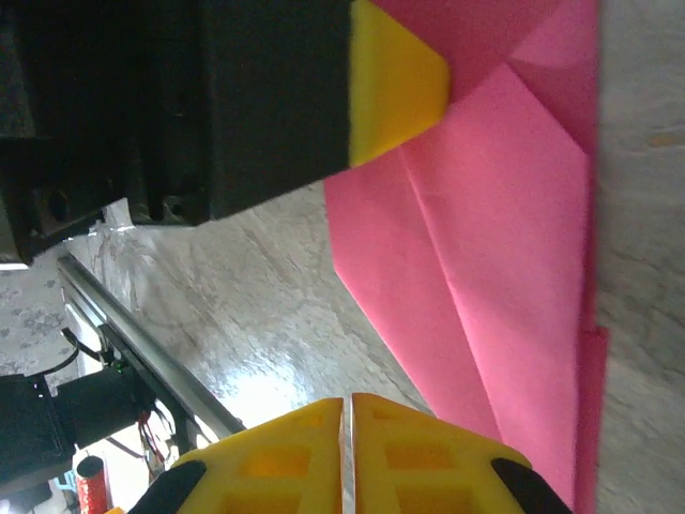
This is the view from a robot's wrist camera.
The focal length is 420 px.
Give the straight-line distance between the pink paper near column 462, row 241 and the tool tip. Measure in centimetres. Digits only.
6.1
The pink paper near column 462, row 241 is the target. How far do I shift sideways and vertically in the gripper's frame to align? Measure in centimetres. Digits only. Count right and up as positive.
[3.5, 2.3]
